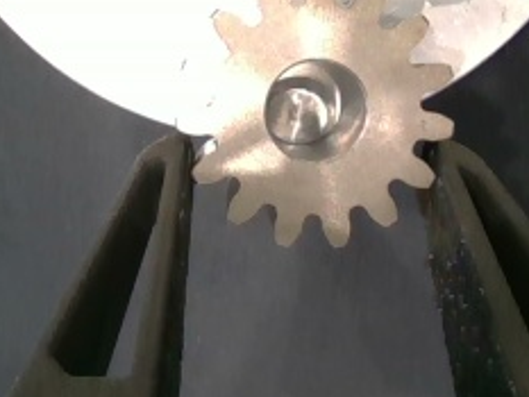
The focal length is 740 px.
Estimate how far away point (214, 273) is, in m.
0.19
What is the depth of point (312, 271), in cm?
18.7
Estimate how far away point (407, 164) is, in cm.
11.3
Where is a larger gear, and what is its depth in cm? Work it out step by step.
Pixel: (316, 121)
Edge pixels: (217, 95), (449, 126)
Span in the image = √((449 − 217)² + (126 − 95)²) = 234 px
Real span ≈ 3.6 cm
Depth = focal length × real span ÷ span in the image = 740 × 3.6 ÷ 234 = 11.4 cm
